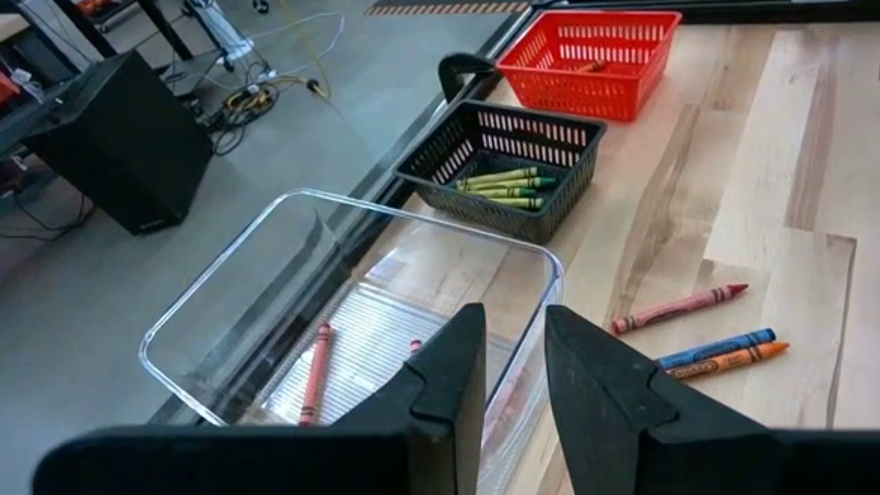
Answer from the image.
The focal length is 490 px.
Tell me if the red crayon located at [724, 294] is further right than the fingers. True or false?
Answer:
True.
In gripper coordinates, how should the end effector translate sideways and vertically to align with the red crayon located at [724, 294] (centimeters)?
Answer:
15.6 centimeters right / 8.7 centimeters down.
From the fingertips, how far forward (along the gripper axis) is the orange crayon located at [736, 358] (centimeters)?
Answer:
Around 15.2 centimeters.
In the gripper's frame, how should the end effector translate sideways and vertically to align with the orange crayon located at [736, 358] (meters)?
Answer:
0.147 meters right / 0.110 meters down.
